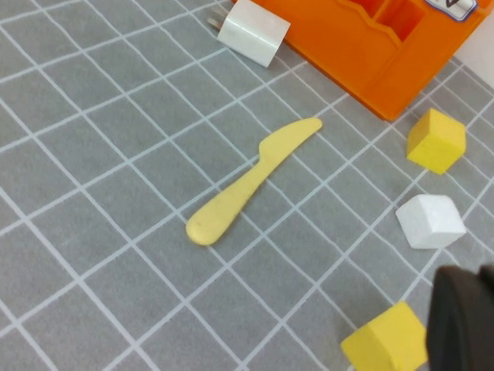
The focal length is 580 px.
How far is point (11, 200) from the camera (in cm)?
33.0
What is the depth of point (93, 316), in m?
0.307
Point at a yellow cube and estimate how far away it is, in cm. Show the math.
Pixel: (437, 139)
Endpoints: (411, 129), (462, 154)
Size in the image = √((462 − 411)² + (154 − 129)²) = 57 px
True size ≈ 4.8 cm
Depth = focal length × true size ÷ size in the image = 580 × 4.8 ÷ 57 = 48.8 cm
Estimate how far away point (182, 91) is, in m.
0.436
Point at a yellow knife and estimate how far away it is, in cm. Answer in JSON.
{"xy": [216, 216], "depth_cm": 36.6}
